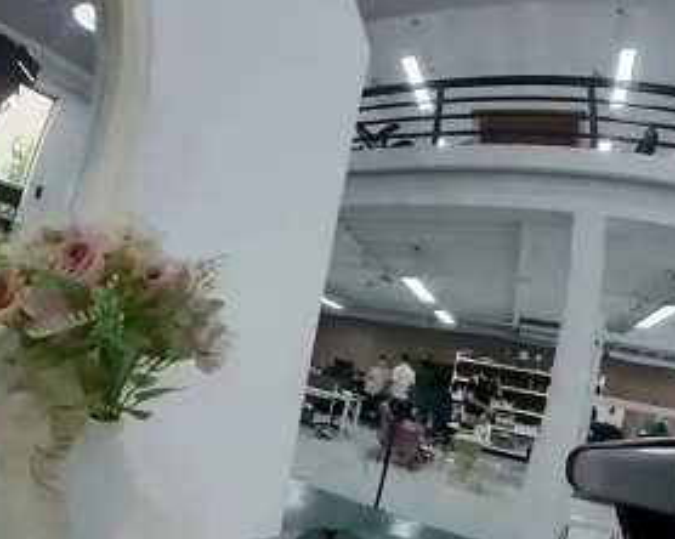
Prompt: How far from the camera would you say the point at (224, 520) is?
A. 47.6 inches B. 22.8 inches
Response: B

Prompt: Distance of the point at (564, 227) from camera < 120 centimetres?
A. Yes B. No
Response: B

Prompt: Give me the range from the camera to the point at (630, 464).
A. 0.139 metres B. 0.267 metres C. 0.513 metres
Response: A

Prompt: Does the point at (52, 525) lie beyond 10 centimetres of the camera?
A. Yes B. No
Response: A

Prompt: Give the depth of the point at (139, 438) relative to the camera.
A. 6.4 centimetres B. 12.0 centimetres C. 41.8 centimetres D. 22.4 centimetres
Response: C

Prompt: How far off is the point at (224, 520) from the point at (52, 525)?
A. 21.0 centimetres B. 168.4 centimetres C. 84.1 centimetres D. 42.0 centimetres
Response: D

